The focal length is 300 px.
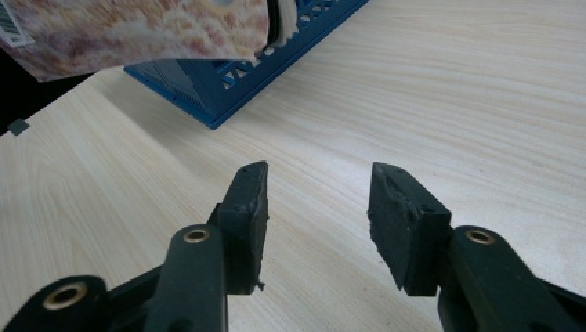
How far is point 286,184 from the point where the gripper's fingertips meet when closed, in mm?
104

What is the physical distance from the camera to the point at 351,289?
0.519 feet

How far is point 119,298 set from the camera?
6.3 cm

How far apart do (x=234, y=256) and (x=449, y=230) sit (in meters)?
0.05

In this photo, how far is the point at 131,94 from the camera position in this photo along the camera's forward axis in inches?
14.67

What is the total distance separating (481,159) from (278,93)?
0.18 metres

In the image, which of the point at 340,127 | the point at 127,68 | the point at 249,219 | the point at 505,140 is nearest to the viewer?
the point at 249,219

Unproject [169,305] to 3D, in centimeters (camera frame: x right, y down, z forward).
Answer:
(-2.1, 2.4, 5.1)

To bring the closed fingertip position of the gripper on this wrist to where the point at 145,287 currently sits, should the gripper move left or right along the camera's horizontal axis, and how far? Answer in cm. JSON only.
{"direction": "left", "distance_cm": 4.1}

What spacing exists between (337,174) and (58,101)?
1.438 feet

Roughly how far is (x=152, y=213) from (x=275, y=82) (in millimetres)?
166

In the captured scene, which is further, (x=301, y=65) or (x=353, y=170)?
(x=301, y=65)

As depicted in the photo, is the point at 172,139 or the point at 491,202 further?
the point at 172,139

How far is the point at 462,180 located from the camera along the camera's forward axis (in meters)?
0.18

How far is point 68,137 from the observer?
350 millimetres

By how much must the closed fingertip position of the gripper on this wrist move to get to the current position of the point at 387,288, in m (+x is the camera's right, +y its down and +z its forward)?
(0.040, 0.056, 0.041)

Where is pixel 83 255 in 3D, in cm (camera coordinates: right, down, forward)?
(-15.9, 6.8, 22.7)

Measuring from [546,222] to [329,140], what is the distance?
0.448 feet

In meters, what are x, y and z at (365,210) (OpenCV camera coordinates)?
(0.045, 0.028, 0.185)

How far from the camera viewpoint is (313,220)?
0.626 ft

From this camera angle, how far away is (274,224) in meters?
0.20

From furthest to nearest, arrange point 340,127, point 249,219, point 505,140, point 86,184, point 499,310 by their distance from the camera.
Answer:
point 86,184 → point 340,127 → point 505,140 → point 249,219 → point 499,310

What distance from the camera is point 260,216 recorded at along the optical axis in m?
0.08

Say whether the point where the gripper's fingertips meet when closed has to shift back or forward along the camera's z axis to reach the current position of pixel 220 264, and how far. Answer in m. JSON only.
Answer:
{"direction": "back", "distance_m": 0.052}

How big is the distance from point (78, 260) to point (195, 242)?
217mm

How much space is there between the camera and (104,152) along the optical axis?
0.31m
